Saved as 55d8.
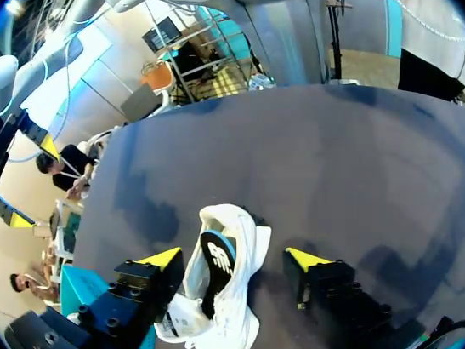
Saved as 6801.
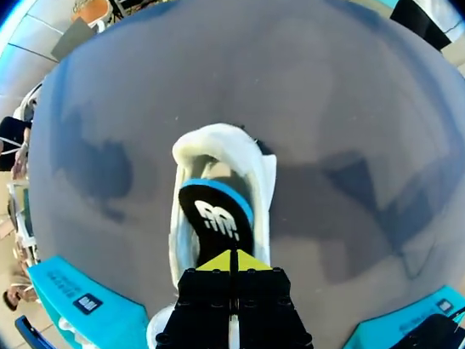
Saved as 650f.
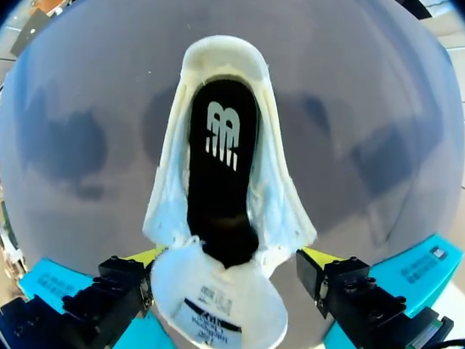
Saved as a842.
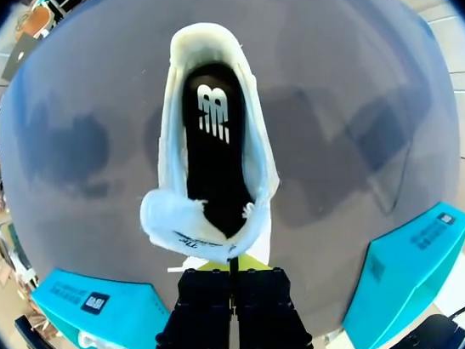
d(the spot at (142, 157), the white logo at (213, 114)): 0.116 m.
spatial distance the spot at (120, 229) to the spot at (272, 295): 0.259 m.
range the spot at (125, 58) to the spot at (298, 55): 0.245 m.
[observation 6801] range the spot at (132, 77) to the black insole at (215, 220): 0.284 m.
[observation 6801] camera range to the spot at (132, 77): 0.243 m.
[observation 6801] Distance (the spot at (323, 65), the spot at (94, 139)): 0.398 m.
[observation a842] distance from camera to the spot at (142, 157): 0.216 m.
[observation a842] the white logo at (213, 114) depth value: 0.166 m.
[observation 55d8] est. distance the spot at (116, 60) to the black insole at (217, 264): 2.303 m.
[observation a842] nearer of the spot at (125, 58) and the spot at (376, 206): The spot at (125, 58).
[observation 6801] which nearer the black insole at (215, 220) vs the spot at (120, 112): The black insole at (215, 220).
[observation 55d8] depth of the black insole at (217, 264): 0.238 m.
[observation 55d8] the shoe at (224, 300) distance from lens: 0.170 m.
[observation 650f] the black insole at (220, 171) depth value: 0.159 m.
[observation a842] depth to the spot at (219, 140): 0.173 m.
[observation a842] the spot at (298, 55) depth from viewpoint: 0.193 m.
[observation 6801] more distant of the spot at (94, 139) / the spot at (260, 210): The spot at (94, 139).
